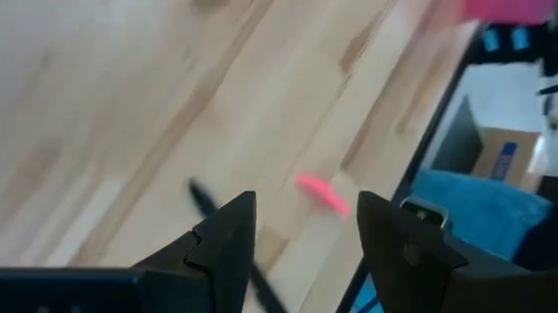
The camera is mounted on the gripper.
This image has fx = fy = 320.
How much distance separates the camera from the spot at 499,166 in cm? No need to be exact. Say it as you would aloud.
two hundred sixty-two centimetres
How much distance separates the camera from the wood-grain desk at 116,91 in cm? No need to be exact. Say it as you would aloud.
fifteen centimetres
How much distance separates the camera from the spot at 99,292 in cm? No need to be exact. Say it as you would aloud.
three centimetres
How much distance separates the camera from the spot at 182,60 in cm? No need to be exact. Say it as you would aloud.
seventeen centimetres
